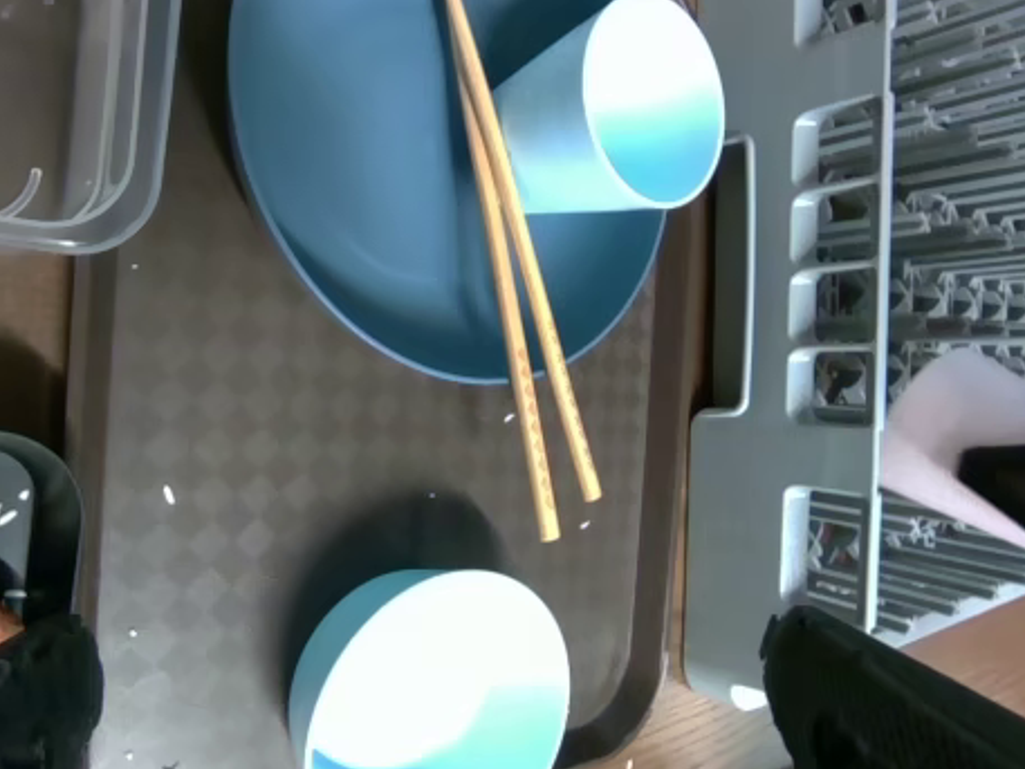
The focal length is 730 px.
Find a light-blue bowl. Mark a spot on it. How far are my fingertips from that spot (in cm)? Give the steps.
Where the fingertips would meet: pixel (419, 649), depth ≈ 9.5 cm
Light-blue bowl: pixel (433, 671), depth ≈ 32.1 cm
Forward = object depth - fingertip depth = 32.1 - 9.5 = 22.6 cm
Right of the fingertips ≈ 0.4 cm
Down from the fingertips ≈ 9.0 cm
Distance = √(forward² + right² + down²) = √(22.6² + 0.4² + 9.0²) = 24.3 cm
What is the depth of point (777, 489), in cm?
37.6
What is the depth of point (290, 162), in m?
0.28
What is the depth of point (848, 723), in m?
0.08
